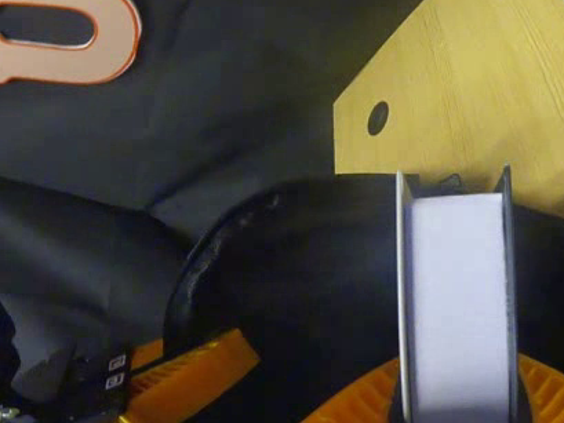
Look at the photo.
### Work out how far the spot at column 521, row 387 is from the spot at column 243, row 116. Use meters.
About 0.772 m

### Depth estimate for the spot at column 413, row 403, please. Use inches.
About 4.6 in

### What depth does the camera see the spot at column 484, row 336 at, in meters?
About 0.114 m

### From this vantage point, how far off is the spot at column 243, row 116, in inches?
About 32.2 in

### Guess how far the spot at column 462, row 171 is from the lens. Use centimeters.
About 43.9 cm

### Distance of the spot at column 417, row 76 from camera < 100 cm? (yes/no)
Yes

